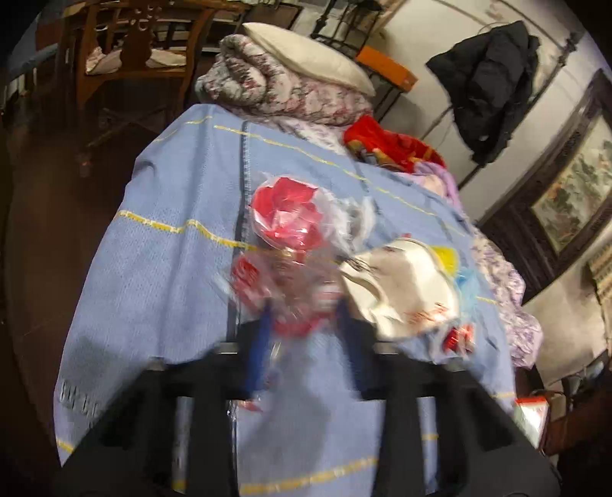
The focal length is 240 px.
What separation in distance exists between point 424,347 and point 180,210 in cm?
22.9

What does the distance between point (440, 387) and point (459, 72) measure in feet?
3.001

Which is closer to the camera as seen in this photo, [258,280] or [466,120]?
[258,280]

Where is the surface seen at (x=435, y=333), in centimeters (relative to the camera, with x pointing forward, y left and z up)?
(19.0, -12.2, -8.6)

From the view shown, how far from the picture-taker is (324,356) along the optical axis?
0.453 ft

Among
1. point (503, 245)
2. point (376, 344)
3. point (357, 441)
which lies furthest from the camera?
point (503, 245)

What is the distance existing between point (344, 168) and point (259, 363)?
0.889ft

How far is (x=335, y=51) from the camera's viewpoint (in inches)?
32.89

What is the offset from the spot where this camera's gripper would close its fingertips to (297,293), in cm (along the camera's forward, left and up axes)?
(0.1, 0.5, 0.7)

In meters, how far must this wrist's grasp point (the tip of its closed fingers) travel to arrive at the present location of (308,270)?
0.021

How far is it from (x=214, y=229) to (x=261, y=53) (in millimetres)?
827

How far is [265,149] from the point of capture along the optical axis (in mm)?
244

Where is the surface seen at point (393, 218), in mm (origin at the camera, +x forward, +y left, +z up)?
(279, -108, 33)

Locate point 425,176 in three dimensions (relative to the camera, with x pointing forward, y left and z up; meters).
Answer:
(0.621, -0.356, 0.204)

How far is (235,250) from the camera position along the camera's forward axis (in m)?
0.156

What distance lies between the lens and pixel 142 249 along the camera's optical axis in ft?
0.402

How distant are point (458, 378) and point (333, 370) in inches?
3.49

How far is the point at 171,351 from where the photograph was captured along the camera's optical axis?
0.329ft

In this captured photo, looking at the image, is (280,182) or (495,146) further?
(495,146)

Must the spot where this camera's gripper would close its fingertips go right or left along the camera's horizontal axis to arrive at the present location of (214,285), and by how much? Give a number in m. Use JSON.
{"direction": "left", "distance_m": 0.056}

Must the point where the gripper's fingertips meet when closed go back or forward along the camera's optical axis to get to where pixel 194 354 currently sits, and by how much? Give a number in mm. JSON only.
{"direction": "back", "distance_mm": 25}

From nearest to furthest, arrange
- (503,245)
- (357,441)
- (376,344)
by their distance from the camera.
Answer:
(376,344)
(357,441)
(503,245)

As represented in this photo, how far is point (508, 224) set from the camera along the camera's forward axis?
3.067 feet

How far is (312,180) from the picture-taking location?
0.245m

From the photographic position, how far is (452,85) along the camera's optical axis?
55.8cm

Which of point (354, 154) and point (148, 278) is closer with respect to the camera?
point (148, 278)

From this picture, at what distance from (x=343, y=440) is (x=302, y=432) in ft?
0.094
